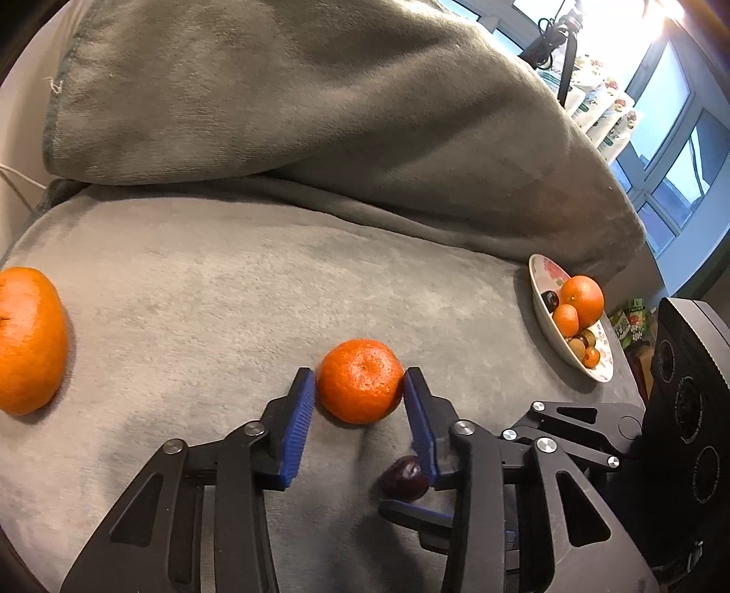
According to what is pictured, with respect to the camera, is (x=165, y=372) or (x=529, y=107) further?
(x=529, y=107)

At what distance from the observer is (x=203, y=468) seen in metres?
0.062

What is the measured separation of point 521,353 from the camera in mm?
215

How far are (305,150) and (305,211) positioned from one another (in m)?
0.053

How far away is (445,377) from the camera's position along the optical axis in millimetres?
169

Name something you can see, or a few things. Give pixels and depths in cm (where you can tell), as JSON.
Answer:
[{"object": "big grey cushion", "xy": [297, 100], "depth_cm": 13.8}, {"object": "small mandarin", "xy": [360, 386], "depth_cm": 11.4}, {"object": "floral bowl", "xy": [542, 274], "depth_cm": 29.6}, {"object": "larger mandarin", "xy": [29, 340]}]

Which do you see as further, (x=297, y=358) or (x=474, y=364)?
(x=474, y=364)

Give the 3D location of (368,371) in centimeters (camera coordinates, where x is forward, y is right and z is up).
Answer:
(11.8, 0.4, -2.9)

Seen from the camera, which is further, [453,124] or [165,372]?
[453,124]

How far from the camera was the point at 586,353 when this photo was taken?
23.0 centimetres

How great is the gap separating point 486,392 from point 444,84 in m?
0.215

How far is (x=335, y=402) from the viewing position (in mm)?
117

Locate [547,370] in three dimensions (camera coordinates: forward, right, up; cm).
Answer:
(21.8, 17.8, -6.4)

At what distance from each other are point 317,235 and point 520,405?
7.84 inches

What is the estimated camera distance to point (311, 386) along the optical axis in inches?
4.41

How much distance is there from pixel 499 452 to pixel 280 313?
0.126 m

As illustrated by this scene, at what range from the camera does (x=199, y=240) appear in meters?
0.156

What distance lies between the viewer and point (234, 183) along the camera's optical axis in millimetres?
187
